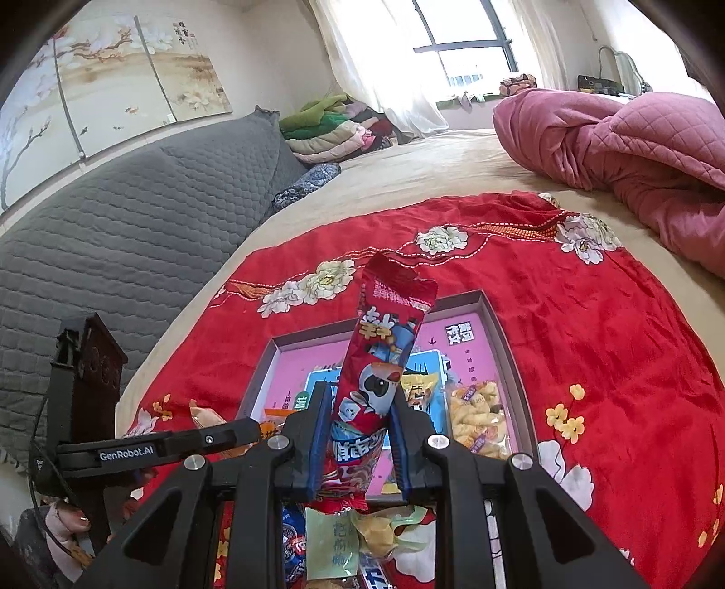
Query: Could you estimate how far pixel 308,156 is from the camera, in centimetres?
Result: 161.8 cm
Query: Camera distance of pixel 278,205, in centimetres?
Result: 119.1 cm
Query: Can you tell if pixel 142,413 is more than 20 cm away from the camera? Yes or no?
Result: yes
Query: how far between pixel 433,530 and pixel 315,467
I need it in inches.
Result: 6.6 in
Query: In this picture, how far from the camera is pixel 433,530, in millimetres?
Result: 164 mm
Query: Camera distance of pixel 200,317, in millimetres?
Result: 582 mm
